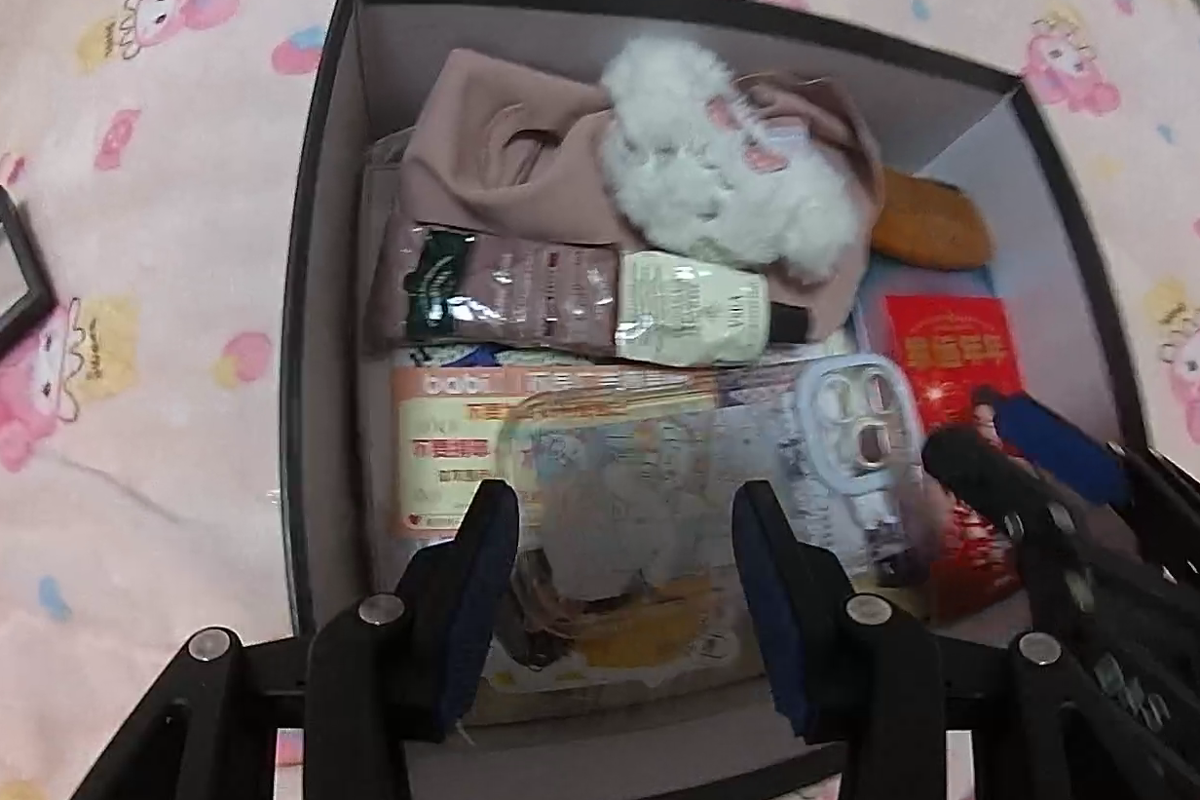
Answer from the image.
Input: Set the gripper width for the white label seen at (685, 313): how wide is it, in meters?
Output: 0.034m
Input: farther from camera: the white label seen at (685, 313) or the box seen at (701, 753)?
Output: the white label
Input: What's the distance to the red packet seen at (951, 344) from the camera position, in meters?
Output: 0.242m
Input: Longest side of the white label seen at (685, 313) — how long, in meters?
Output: 0.049m
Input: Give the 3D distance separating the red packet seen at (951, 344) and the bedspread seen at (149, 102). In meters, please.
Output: 0.388m
